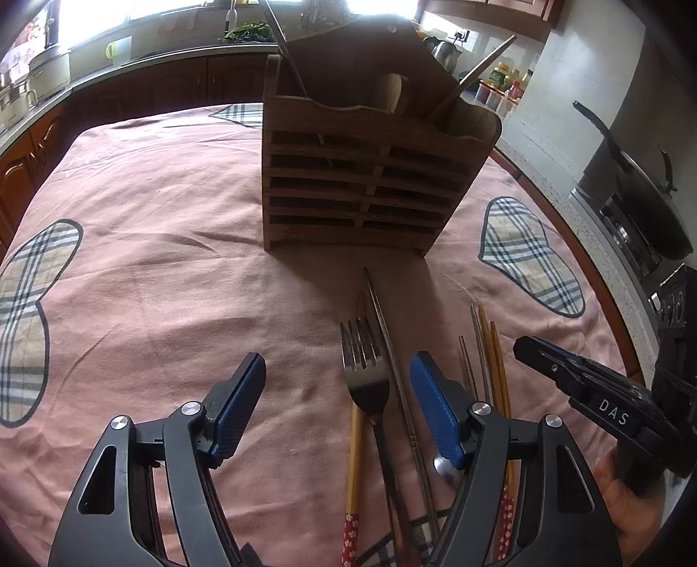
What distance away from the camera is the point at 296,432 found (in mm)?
129

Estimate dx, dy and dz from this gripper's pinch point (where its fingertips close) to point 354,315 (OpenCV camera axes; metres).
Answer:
(0.013, -0.015, 0.048)

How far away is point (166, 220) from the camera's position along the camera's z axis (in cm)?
19.1

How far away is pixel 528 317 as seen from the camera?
0.212 m

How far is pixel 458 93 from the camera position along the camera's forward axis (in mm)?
152

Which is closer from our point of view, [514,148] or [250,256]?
[250,256]

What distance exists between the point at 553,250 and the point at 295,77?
1.249ft

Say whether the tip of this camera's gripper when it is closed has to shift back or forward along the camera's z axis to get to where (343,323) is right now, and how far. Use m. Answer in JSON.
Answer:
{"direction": "forward", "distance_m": 0.043}

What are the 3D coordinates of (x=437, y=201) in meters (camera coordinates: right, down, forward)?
(0.075, -0.062, 0.180)

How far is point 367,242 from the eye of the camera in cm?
21.0

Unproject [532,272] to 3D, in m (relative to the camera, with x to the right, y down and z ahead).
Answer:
(0.231, -0.016, 0.254)

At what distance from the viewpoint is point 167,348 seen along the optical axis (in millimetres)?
136

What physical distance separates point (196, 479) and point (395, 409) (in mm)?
124

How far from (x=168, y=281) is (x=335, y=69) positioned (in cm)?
18.6

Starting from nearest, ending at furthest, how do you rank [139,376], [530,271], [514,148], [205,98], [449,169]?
[139,376]
[449,169]
[530,271]
[514,148]
[205,98]

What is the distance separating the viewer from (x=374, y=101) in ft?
0.487

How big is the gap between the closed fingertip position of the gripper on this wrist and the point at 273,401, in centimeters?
4.5

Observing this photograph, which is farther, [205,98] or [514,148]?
[205,98]

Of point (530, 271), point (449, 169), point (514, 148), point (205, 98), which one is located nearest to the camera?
point (449, 169)

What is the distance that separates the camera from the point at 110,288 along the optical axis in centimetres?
14.5

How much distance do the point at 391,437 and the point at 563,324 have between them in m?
0.234

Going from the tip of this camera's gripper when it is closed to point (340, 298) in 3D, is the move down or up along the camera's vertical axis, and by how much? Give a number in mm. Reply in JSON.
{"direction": "up", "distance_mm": 27}

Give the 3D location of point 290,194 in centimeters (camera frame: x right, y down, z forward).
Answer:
(-2.8, -5.8, 16.1)

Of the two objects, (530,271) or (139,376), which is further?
(530,271)

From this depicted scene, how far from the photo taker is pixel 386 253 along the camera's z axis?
0.717 ft

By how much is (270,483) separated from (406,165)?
197 millimetres
